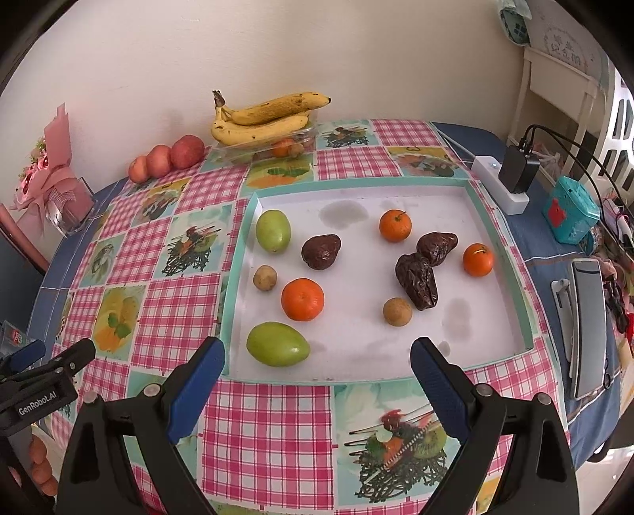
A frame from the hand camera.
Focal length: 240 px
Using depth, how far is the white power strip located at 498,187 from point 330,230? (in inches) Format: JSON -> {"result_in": 10.7}
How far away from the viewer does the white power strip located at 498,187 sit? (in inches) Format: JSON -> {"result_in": 10.8}
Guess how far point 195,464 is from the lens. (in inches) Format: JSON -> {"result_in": 6.2}
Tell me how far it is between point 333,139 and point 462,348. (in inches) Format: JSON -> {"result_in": 16.2}
